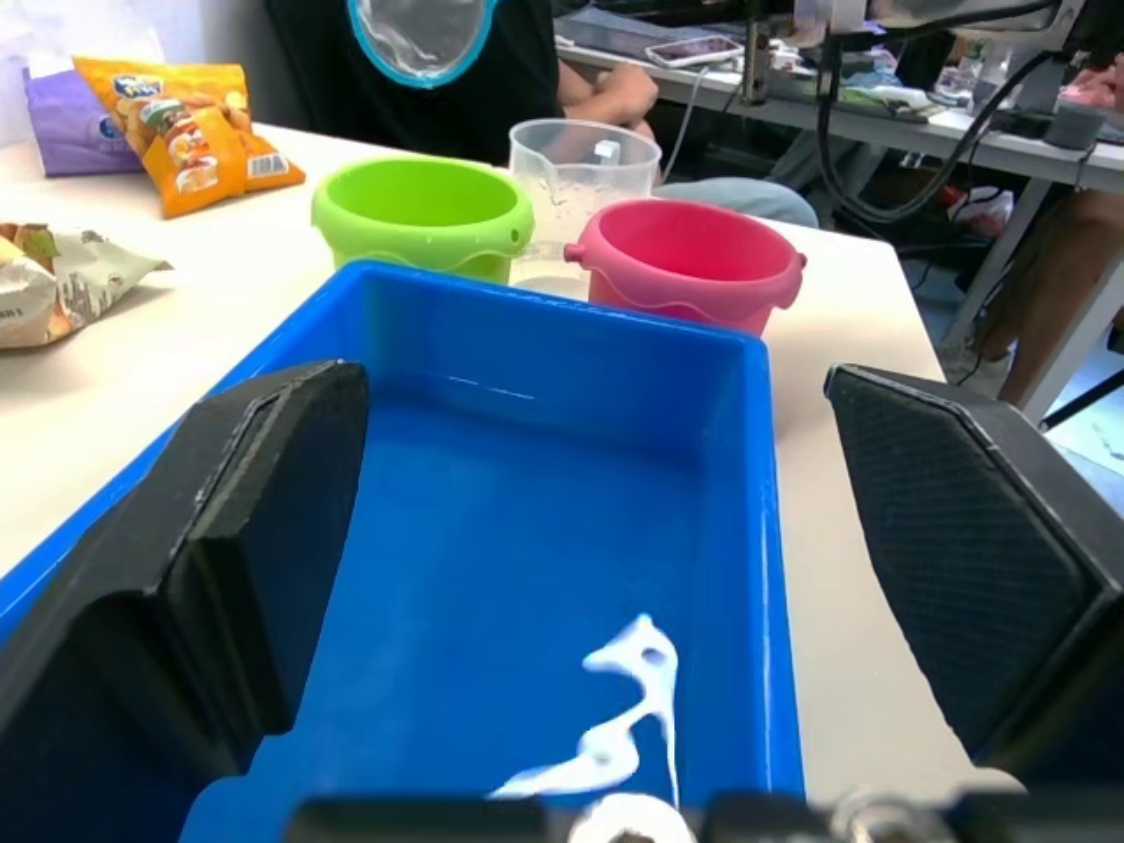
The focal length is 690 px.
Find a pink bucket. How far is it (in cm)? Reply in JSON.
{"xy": [692, 262], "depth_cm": 41.3}
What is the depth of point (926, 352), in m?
0.48
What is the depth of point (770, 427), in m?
0.25
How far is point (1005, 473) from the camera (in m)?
0.06
